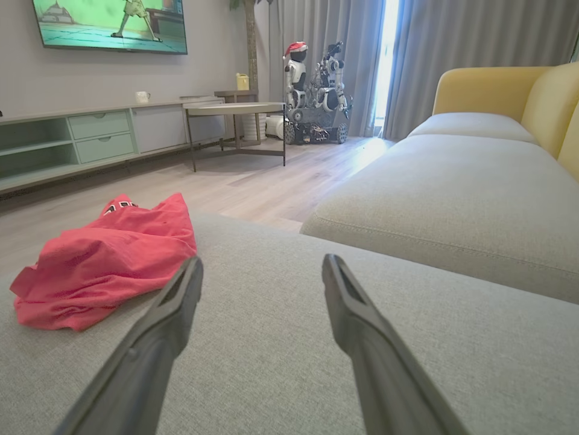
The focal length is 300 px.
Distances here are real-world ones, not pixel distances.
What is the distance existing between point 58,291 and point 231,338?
7.01 inches

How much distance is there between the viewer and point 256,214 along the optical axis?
1.499m

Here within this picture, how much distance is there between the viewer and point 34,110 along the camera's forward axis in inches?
69.90

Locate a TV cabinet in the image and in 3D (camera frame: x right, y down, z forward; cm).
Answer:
(53,139), at (-152.0, -51.1, 178.6)

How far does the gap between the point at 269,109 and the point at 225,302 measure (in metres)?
2.124

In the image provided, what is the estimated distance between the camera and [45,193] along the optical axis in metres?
1.894

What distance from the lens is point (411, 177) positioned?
742 millimetres

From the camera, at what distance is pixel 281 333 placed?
0.809 ft

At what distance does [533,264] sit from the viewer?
0.466m

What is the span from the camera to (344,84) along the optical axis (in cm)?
369.7

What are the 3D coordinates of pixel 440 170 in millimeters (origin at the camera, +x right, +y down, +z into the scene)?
(384, -119, 811)

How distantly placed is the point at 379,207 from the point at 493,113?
7.636 ft

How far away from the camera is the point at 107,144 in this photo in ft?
6.459

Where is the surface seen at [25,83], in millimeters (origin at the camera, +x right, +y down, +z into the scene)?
(-1643, -847, 1707)

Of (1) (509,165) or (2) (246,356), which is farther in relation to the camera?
(1) (509,165)

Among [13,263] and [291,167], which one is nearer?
[13,263]

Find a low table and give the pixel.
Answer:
[233, 112]

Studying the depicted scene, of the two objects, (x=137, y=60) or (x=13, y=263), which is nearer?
(x=13, y=263)

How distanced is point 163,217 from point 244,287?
0.163m
